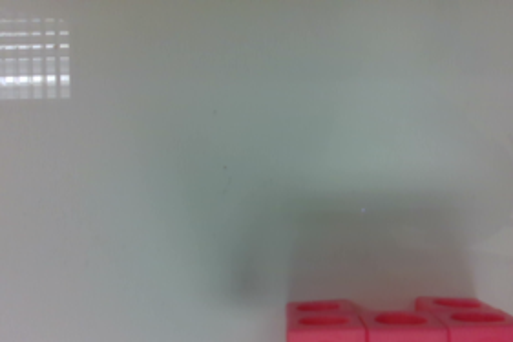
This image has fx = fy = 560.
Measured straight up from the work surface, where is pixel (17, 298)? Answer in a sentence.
Measured up from the work surface, pixel (17, 298) is at 0.0 cm.

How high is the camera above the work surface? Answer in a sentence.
The lens's height over the work surface is 17.4 cm.

